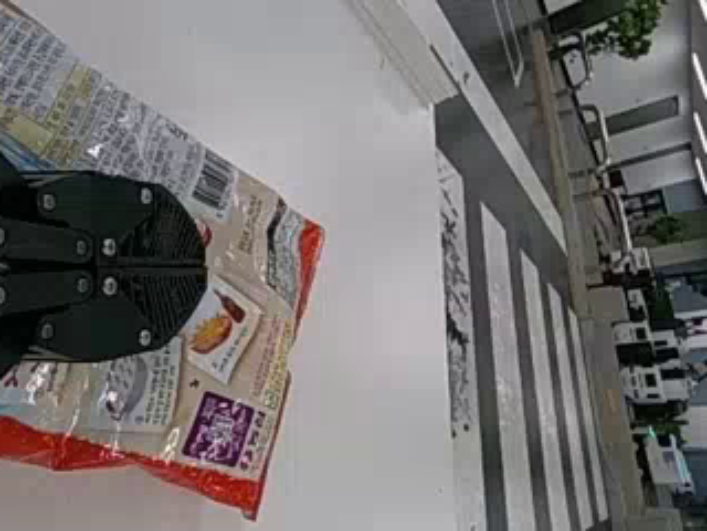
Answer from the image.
From the viewpoint of this photo, the barcode at (213,178) is 28 cm away.
The surface at (241,125) has a depth from the camera of 33 cm.
Going straight from the barcode at (213,178) to the surface at (241,125) covers 7 cm.
Straight-line distance, the surface at (533,25) to the surface at (412,295): 852 cm.
The camera's distance to the surface at (533,25) comes out to 756 cm.
